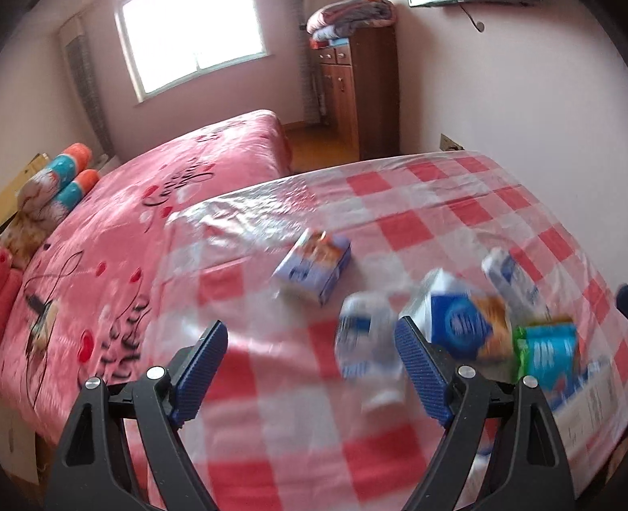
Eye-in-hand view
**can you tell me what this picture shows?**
a two-fingered gripper reaches over a table with a red and white checked cover and several packaged items on it, with a pink bed and a window behind.

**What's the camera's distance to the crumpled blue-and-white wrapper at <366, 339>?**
~7.1 inches

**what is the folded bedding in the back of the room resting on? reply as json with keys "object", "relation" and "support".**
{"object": "folded bedding", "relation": "on", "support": "brown wooden cabinet"}

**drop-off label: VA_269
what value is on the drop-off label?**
VA_269

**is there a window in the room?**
yes, there is

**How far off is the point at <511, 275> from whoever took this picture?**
~6.7 inches

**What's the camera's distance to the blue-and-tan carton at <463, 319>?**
~6.2 inches

